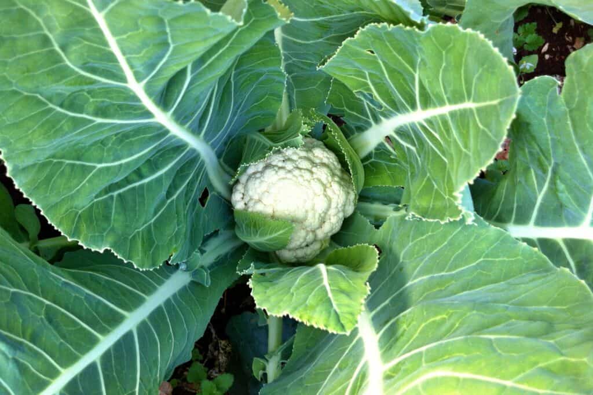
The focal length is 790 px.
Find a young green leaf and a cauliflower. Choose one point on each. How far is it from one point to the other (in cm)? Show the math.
Young green leaf: at (317, 288), depth ≈ 74.5 cm
Cauliflower: at (299, 195), depth ≈ 87.0 cm
Gap across the image ≈ 9.0 cm
Depth gap = 87.0 - 74.5 = 12.5 cm
Straight-line distance = √(gap across the image² + depth gap²) = √(9.0² + 12.5²) = 15.4 cm
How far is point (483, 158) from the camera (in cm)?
69.2
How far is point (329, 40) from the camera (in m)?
0.893
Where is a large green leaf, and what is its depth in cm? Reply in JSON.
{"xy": [424, 109], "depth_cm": 77.6}
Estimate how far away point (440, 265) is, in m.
0.775
